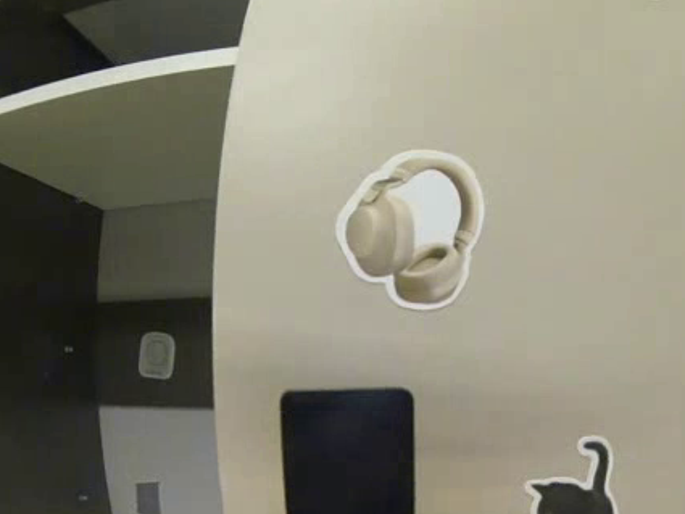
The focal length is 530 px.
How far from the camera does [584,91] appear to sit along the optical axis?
18.1 centimetres

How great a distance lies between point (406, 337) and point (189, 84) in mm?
231

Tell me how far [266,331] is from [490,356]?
0.238ft

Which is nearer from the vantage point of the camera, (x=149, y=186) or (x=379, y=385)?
(x=379, y=385)

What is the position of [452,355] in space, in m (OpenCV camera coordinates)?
(0.035, 0.035, 0.157)

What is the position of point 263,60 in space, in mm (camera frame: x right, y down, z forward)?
(-31, -87, 184)

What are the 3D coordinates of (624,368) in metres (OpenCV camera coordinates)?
(0.098, 0.041, 0.156)

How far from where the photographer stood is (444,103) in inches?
7.02

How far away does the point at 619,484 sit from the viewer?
14.6 centimetres

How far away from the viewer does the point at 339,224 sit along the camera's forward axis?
0.167 meters

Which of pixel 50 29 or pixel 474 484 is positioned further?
pixel 50 29

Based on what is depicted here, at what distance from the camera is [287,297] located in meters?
0.162

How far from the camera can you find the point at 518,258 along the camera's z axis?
16.5cm

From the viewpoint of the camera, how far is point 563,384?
0.155m

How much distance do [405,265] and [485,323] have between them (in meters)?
0.034

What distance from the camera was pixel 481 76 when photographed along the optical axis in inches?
7.14

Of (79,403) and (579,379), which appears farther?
(79,403)

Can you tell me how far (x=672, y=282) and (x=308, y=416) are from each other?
14.3cm

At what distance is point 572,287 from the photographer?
163mm

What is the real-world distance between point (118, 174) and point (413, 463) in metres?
0.399

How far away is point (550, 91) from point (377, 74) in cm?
6.6
